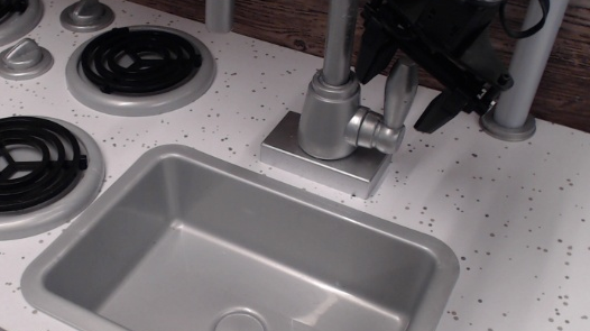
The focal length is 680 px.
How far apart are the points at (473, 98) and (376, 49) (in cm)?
6.8
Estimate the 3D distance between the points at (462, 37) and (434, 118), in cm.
5.9
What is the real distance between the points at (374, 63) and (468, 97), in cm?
7.3
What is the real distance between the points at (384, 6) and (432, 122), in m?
0.079
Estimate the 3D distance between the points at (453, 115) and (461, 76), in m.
0.023
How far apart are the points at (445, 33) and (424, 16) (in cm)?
1.6
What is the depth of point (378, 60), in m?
0.455
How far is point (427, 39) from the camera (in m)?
0.400
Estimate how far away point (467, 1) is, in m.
0.370
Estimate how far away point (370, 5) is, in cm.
43.1
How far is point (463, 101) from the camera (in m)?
0.407
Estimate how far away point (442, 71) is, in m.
0.417
